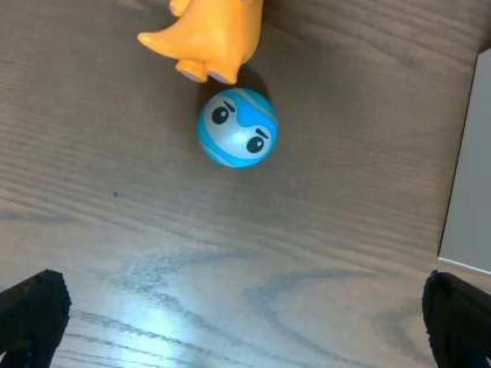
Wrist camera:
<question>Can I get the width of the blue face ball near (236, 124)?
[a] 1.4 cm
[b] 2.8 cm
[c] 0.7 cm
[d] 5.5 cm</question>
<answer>[d]</answer>
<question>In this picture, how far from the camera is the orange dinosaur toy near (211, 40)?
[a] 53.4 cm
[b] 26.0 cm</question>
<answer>[b]</answer>
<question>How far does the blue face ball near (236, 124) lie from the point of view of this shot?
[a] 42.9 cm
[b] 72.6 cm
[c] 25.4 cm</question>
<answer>[c]</answer>
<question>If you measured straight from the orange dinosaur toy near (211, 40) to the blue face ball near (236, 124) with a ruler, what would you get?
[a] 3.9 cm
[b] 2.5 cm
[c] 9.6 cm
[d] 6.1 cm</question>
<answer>[d]</answer>
